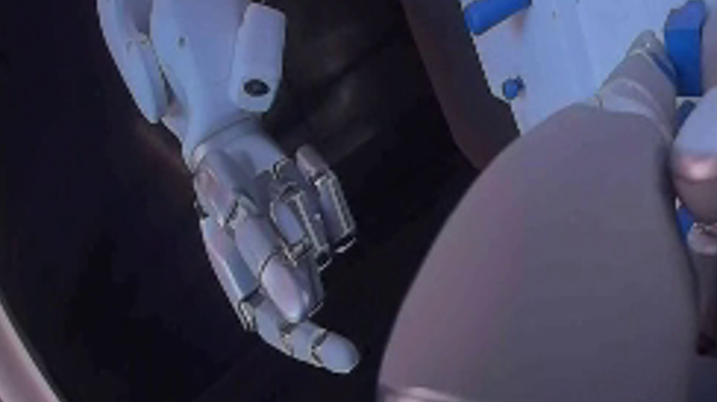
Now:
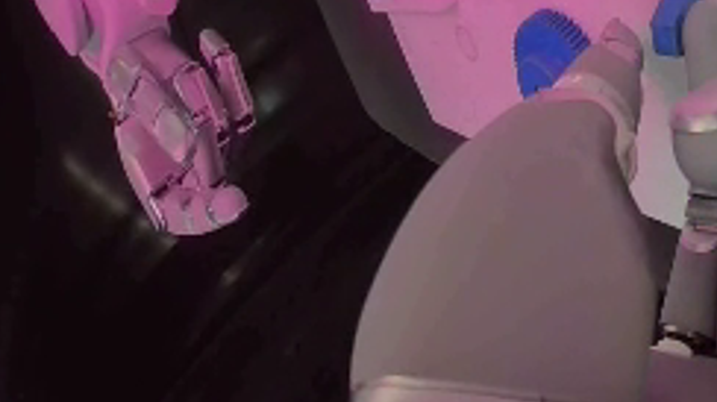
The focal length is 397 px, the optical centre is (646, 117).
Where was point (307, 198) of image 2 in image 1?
[379, 204]
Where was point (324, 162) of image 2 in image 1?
[399, 172]
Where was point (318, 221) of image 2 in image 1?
[391, 231]
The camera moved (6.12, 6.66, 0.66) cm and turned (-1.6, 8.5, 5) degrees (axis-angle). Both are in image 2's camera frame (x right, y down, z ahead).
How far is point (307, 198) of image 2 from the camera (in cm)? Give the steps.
In image 1: (379, 204)
Lens distortion: too large to triangulate
Depth: about 84.9 cm
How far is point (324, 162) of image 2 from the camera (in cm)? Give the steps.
In image 1: (399, 172)
Lens distortion: too large to triangulate
Depth: about 90.7 cm
